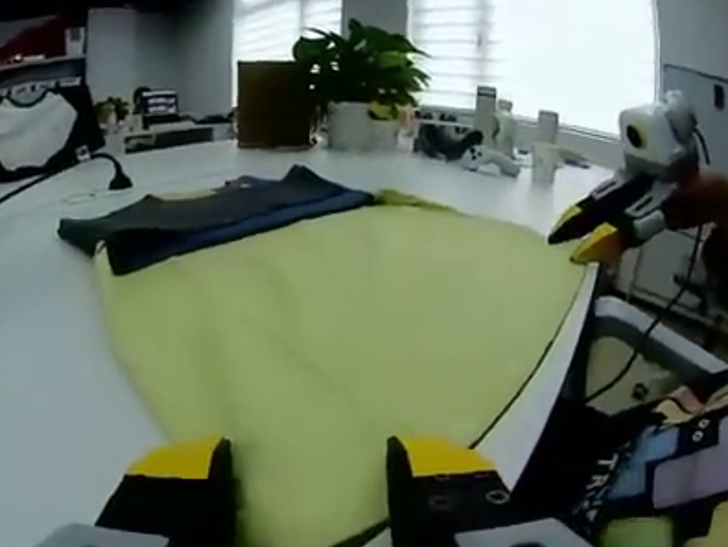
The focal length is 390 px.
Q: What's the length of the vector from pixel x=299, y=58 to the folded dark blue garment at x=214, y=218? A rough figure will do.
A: 0.85 metres
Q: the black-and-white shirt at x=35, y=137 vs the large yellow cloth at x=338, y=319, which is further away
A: the black-and-white shirt
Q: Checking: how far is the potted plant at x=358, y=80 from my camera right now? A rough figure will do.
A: 0.92 metres
